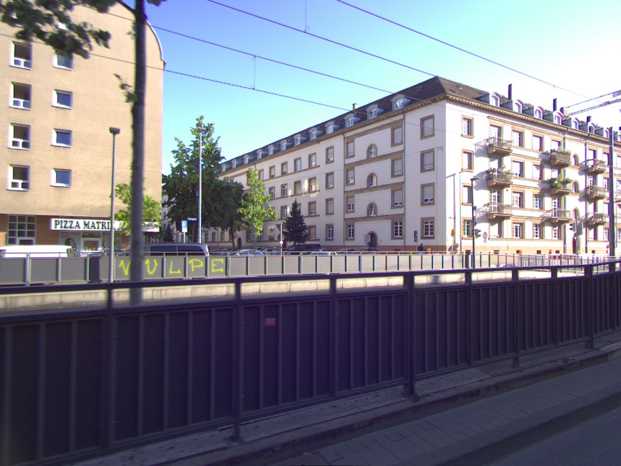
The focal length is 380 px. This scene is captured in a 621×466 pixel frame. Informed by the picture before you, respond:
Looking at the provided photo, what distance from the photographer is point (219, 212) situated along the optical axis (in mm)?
38622

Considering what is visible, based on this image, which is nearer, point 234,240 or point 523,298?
point 523,298

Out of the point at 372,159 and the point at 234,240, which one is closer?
the point at 372,159

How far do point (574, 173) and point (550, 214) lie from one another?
7859 mm

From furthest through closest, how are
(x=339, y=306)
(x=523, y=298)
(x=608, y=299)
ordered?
(x=339, y=306) → (x=608, y=299) → (x=523, y=298)

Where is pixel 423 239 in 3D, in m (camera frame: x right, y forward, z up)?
(11.04, 36.69, -0.63)

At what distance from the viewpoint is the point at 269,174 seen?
200ft

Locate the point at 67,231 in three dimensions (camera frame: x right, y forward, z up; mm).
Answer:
(-18206, 29674, 90)

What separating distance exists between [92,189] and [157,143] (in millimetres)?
5873

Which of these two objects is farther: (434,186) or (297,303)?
(434,186)

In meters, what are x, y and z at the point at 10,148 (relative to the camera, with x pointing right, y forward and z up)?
(-20.32, 26.99, 5.46)

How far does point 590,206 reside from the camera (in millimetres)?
47105

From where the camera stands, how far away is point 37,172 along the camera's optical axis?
27606mm

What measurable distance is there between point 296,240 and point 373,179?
16.7m

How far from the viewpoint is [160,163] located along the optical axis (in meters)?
31.3

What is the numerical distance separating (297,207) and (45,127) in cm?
2659

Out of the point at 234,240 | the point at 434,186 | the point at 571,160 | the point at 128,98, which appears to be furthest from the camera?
the point at 234,240

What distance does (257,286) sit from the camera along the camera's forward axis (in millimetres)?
11771

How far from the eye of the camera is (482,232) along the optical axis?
117ft

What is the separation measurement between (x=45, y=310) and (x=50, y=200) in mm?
23271

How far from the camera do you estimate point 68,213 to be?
29.5 metres

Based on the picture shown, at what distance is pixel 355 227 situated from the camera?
44.3 meters

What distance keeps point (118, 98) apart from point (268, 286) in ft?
31.6
